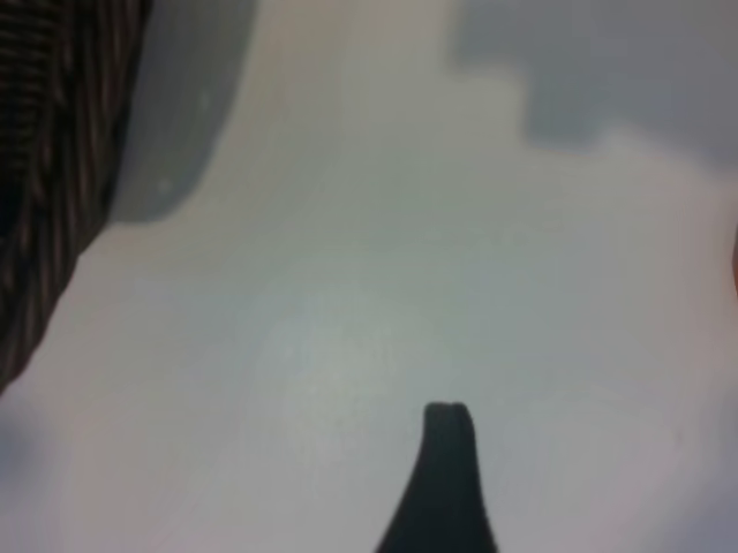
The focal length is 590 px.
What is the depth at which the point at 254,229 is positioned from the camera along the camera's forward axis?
0.292 meters

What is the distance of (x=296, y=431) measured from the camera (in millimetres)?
297

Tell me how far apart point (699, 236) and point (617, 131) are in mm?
61

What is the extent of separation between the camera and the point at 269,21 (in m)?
0.283

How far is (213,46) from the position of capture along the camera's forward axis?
11.27 inches

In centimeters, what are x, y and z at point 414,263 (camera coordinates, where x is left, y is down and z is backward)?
(-2.0, 0.0, -28.6)

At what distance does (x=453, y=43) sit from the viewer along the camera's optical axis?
0.276m

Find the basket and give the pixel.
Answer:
[58, 173]

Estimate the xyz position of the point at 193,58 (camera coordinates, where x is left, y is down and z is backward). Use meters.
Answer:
(0.087, -0.099, -0.288)

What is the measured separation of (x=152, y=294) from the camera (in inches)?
11.77

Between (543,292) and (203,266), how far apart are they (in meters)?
0.167

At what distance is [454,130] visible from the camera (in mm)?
279

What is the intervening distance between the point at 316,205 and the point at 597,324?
14.5 centimetres

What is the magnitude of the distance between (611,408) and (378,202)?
0.485ft

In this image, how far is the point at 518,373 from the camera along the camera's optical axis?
0.936 feet
